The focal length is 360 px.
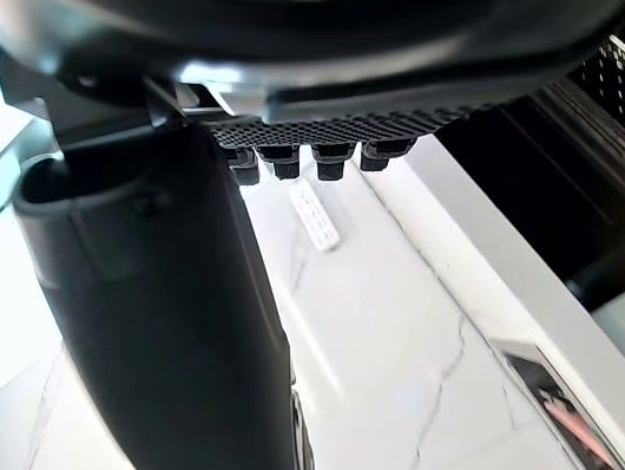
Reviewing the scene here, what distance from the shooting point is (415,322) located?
2.694ft

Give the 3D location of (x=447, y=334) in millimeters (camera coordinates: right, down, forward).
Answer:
(295, 219, 788)

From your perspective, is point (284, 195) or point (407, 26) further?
point (284, 195)

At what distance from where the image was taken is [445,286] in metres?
0.81

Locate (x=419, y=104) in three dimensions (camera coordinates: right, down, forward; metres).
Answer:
(0.016, -0.020, 0.056)

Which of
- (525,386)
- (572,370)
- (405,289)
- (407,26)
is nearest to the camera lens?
(407,26)

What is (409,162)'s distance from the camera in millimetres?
389

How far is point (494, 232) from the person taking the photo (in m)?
0.34

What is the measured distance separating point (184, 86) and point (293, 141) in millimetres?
42

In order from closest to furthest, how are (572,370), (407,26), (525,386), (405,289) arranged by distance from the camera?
(407,26)
(572,370)
(525,386)
(405,289)

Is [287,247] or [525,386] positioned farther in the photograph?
[287,247]

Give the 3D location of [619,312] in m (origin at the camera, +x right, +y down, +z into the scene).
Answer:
(0.267, 0.068, 0.319)

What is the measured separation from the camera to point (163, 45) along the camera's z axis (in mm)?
46

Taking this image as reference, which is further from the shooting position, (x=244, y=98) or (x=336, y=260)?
(x=336, y=260)

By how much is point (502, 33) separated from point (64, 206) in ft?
0.19

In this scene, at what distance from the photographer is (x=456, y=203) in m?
0.36

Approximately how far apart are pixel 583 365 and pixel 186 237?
0.36m

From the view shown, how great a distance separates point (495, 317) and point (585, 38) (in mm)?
495

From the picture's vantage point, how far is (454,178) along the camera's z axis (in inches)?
14.49

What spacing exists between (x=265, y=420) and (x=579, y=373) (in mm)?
336

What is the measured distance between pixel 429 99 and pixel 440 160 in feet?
1.14

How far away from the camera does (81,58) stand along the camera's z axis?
0.05 meters

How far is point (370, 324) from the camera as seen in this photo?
0.86m
